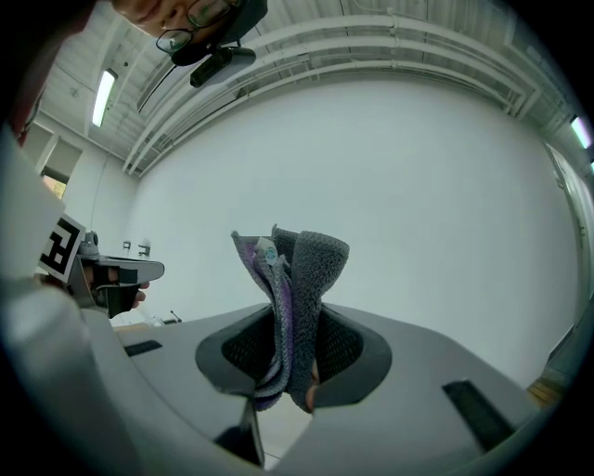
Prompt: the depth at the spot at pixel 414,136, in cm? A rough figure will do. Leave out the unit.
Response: 51

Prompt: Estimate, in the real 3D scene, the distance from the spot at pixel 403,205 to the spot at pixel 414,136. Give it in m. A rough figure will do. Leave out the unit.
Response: 0.44

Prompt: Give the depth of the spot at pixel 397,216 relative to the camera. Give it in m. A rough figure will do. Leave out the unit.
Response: 0.46

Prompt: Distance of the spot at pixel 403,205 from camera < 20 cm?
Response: no

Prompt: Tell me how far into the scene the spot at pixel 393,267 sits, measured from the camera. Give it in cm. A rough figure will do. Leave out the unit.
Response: 43

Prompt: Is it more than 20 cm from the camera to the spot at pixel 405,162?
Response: yes

